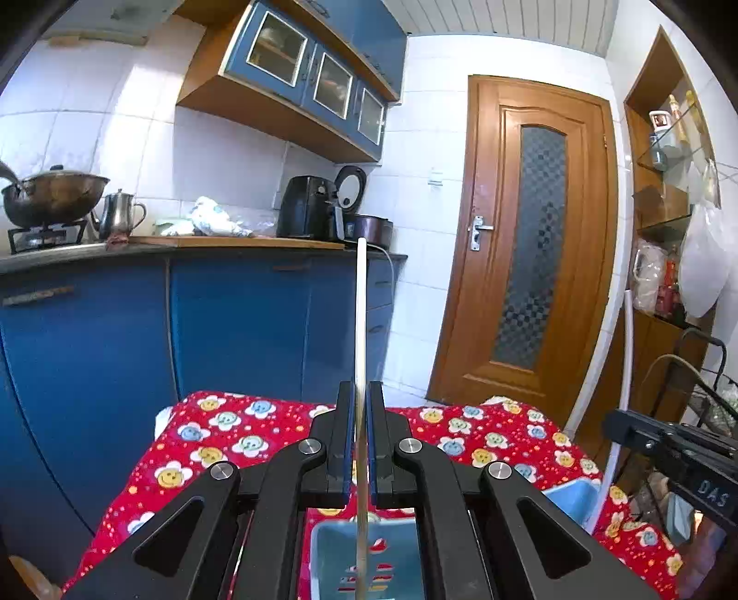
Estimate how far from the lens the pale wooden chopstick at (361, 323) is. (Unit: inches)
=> 5.5 inches.
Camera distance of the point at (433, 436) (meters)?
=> 0.348 meters.
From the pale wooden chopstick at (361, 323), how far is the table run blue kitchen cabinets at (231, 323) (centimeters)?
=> 58.3 centimeters.
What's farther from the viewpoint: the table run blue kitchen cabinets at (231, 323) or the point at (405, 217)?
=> The point at (405, 217).
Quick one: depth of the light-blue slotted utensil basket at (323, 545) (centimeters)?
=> 10.4 centimeters.
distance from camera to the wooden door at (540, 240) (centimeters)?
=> 116.9 centimeters.
